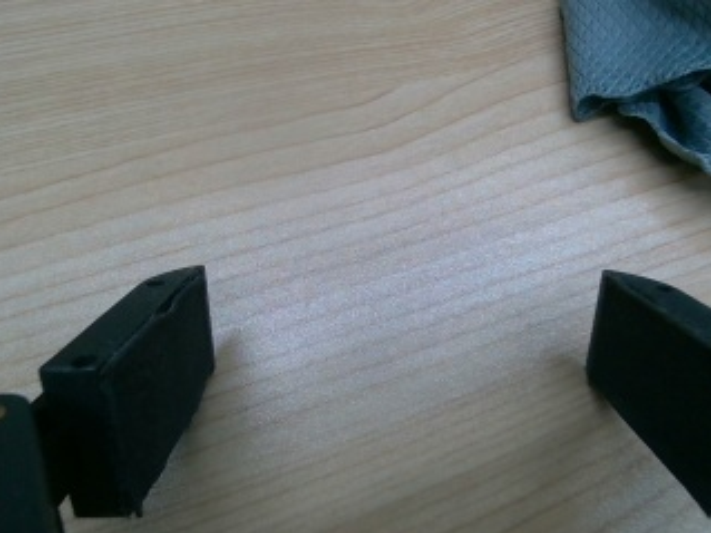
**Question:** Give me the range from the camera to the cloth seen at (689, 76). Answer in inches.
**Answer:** I'd estimate 5.0 in.

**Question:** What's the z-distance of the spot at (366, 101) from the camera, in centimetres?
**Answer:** Close to 14.0 cm.

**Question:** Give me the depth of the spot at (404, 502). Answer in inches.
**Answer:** That's 3.5 in.

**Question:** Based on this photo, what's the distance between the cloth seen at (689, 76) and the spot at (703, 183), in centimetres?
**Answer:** approx 2.9 cm

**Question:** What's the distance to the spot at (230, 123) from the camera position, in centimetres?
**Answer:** Around 13.5 cm.

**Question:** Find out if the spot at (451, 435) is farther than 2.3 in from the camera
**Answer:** yes

